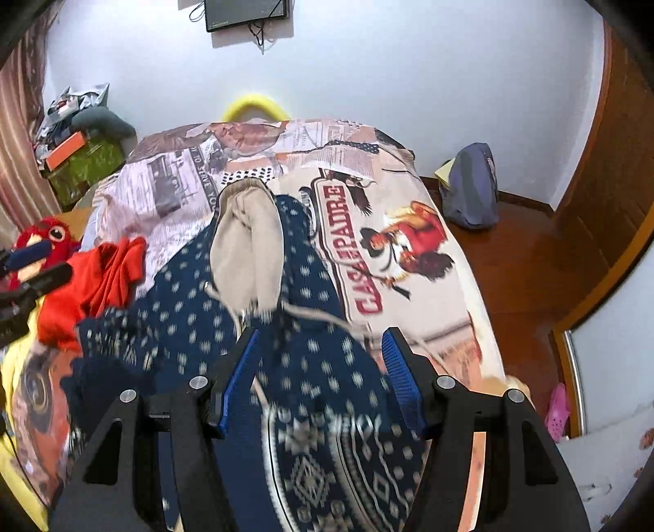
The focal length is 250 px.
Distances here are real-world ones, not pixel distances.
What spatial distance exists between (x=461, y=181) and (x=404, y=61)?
0.658 metres

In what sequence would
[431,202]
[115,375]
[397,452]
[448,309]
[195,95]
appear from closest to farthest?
[397,452]
[115,375]
[448,309]
[431,202]
[195,95]

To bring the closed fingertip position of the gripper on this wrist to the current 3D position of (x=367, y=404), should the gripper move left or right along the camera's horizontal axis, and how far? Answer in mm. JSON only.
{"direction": "right", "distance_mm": 42}

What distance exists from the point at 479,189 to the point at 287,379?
126.4 cm

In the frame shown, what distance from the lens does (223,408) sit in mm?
66

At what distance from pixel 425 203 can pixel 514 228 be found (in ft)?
3.993

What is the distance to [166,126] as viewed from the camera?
110.4 centimetres

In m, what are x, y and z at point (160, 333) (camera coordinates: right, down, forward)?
(-0.176, 0.068, 0.232)

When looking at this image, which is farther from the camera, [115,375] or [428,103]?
[428,103]

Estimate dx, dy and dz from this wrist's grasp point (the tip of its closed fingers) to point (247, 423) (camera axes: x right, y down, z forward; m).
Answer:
(-0.067, 0.101, 0.064)

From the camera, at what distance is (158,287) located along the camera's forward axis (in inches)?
10.34

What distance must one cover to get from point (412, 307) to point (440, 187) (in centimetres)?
115.9

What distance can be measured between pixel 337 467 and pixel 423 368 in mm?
157

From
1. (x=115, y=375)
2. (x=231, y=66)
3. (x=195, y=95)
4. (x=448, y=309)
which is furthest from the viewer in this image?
(x=195, y=95)

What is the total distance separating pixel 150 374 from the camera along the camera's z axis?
211 millimetres

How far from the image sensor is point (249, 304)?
0.865ft

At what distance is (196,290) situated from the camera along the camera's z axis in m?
0.269

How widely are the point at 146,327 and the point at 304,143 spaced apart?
1.579 feet

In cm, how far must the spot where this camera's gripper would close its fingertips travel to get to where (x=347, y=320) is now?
15.4

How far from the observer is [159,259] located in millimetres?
351

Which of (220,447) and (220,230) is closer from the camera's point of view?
(220,447)

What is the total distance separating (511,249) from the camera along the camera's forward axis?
3.467 ft

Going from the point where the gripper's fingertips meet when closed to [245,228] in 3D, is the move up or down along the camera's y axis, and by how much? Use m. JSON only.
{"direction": "up", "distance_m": 0.098}

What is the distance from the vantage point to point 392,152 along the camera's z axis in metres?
0.520

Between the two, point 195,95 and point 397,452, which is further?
point 195,95

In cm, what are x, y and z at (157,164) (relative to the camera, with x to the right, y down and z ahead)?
(-36.7, -24.2, 44.8)

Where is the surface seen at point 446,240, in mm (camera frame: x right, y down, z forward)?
(219, -53, 396)
